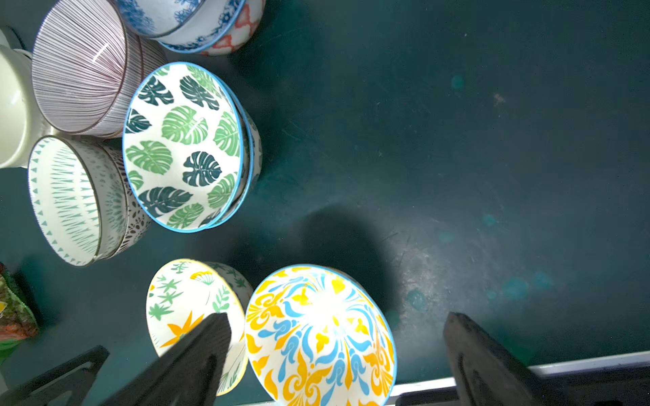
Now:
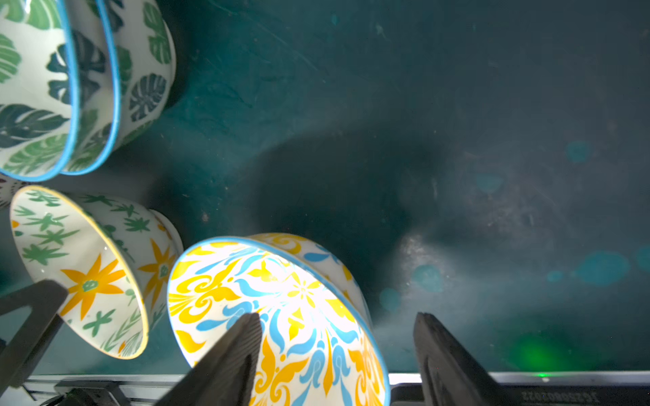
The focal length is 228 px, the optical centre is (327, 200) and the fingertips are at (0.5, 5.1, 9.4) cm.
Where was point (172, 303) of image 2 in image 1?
[250, 312]
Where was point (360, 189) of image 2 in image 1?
[370, 240]
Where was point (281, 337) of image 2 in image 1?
[310, 350]
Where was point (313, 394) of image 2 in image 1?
[338, 390]
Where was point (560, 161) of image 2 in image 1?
[481, 225]
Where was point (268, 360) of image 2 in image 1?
[302, 367]
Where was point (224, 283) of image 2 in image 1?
[278, 302]
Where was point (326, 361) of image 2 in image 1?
[345, 367]
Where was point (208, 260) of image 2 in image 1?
[279, 282]
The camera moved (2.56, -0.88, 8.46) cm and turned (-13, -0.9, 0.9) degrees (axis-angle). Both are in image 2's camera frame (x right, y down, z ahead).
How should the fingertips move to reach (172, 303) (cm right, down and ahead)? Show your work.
Match in image 1: (250, 312)
Lens distortion: small
With the camera's turn undone = (250, 312) rotated by (13, 0.9, -0.9) degrees = (261, 254)
Parallax in x = 261 − 172 = 89 px
Pixels from centre = 261 − 327 = -66 px
Depth = (focal length × move right − pixels from centre × move ahead) / parallax = (228 × 2.56 − (-66) × 8.46) / 89 = (583.68 − (-558.36)) / 89 = 1142.04 / 89 = 12.8 cm
Right of the camera ≈ -8.7 cm
Down from the camera ≈ 5.4 cm
Offset = (right, down, depth) − fingertips = (-8.7, 5.4, 12.8) − (0.5, 5.1, 9.4) = (-9.2, 0.3, 3.4) cm
Between the fingers? no
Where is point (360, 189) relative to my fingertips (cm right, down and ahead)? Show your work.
Match in image 1: (370, 240)
Lens distortion: small, but non-square pixels can throw off triangulation
Depth by eye ≈ 13.5 cm
Right of the camera = (x − centre x) × depth / focal length = (360 − 327) × 13.5 / 228 = 2.0 cm
Down from the camera = (y − centre y) × depth / focal length = (189 − 200) × 13.5 / 228 = -0.7 cm
Offset = (right, down, depth) − fingertips = (2.0, -0.7, 13.5) − (0.5, 5.1, 9.4) = (1.5, -5.8, 4.1) cm
Between the fingers? no
